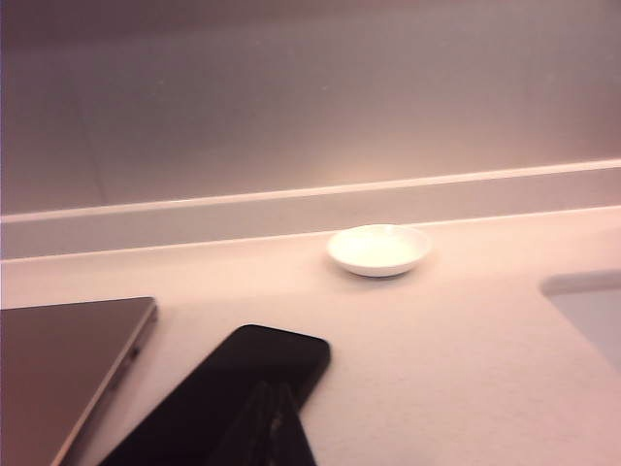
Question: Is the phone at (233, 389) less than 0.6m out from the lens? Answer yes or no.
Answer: yes

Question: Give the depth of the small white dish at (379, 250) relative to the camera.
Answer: 0.459m

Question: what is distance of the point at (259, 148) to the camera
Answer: 0.513m

